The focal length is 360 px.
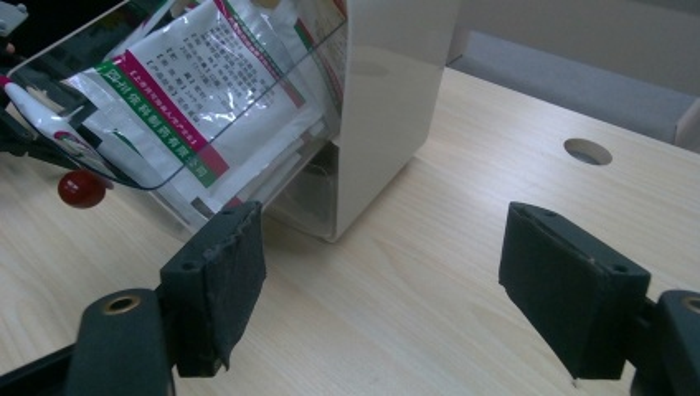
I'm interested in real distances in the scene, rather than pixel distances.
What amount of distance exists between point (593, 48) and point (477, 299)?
1441 millimetres

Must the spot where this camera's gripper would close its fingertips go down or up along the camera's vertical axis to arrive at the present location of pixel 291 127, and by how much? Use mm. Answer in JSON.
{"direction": "up", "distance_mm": 40}

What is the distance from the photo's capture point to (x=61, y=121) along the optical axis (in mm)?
135

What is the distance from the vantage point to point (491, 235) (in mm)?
293

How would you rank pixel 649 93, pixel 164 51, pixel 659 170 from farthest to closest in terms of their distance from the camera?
pixel 649 93
pixel 659 170
pixel 164 51

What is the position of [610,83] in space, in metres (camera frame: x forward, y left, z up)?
(1.854, -1.357, 0.597)

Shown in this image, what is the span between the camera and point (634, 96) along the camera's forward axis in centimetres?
176.8

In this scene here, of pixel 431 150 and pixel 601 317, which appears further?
pixel 431 150

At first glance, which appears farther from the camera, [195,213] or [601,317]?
[195,213]

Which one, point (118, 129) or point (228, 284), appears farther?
point (118, 129)

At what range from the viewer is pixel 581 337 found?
0.07 m

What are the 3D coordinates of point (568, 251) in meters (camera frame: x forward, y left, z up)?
(0.073, -0.045, -0.011)

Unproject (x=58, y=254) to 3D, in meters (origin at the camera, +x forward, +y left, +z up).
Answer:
(0.257, 0.210, -0.041)

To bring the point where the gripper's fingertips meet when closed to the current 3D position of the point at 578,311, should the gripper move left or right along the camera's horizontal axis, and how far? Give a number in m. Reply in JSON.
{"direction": "right", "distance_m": 0.037}

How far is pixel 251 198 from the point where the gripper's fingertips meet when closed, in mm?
78

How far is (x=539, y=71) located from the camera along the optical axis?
1.91 m

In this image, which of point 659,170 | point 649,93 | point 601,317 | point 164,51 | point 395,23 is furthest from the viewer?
point 649,93

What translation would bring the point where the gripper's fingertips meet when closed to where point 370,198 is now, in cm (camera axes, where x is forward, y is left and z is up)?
(16.8, -0.8, 0.6)

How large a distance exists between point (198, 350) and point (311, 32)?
141 mm

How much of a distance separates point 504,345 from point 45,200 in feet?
1.20

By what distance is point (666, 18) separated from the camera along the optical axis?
1139mm

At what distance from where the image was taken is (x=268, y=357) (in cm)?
21.4

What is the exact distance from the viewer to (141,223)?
0.28 m

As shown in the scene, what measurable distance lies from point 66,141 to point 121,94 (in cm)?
2.5

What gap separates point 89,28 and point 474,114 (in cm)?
37.4

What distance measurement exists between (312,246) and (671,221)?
1.039 feet

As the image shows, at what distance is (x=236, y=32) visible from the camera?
15.7 centimetres
